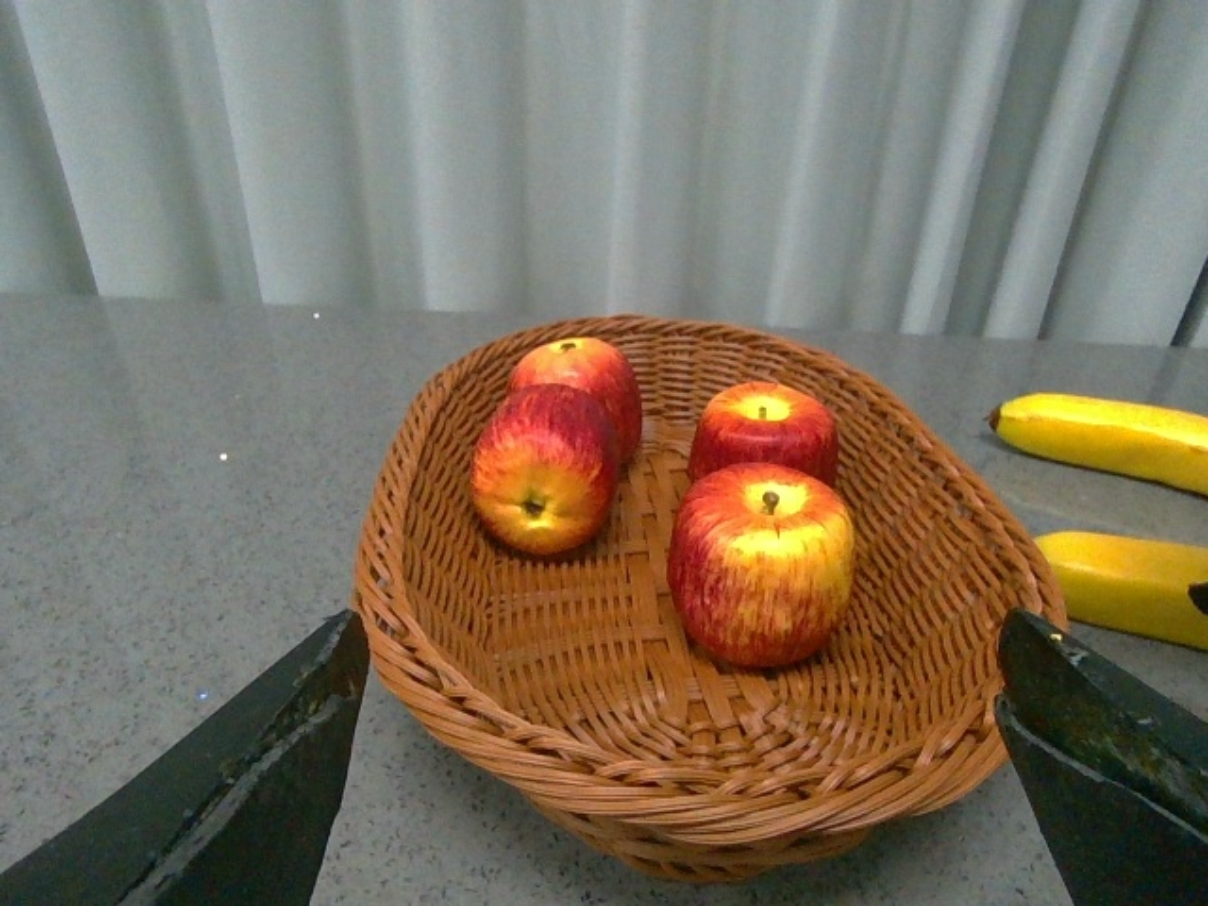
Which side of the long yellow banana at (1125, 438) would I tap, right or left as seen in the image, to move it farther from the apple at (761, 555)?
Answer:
left
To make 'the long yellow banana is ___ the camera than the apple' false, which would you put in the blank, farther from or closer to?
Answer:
closer to
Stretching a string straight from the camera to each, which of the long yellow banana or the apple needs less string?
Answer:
the apple
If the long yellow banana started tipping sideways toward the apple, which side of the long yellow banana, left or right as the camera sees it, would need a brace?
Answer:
left
